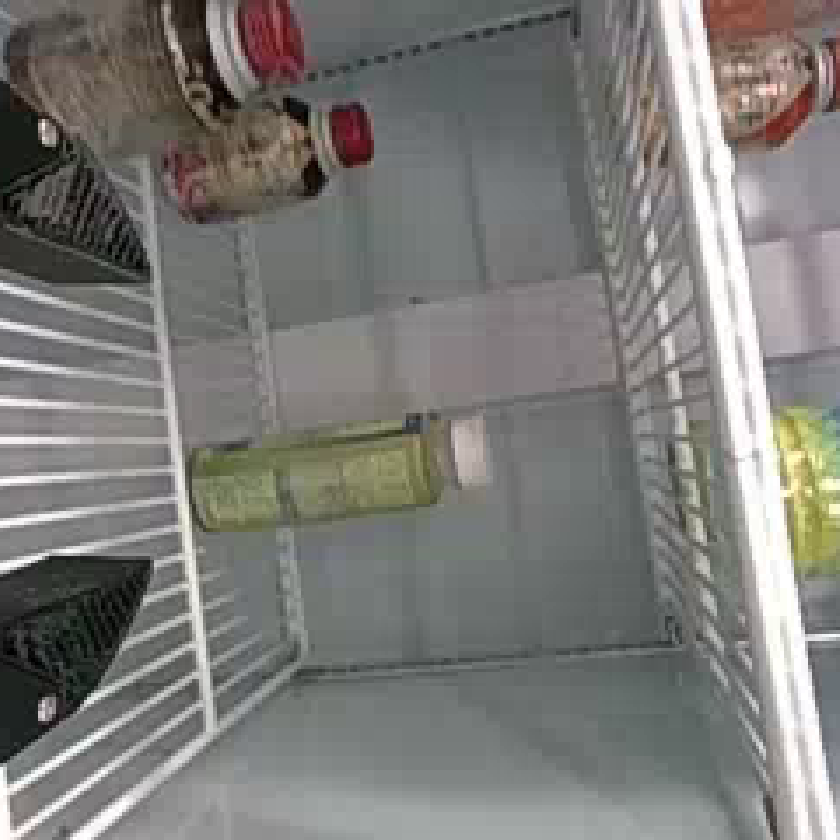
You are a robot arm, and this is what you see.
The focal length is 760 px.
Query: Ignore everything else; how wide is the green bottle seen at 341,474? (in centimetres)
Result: 5.2
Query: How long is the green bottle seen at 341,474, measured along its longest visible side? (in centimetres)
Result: 17.0
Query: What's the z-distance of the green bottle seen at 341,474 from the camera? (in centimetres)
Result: 42.9
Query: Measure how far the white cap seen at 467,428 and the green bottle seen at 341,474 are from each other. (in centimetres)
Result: 7.5
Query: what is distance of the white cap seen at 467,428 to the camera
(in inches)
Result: 16.9
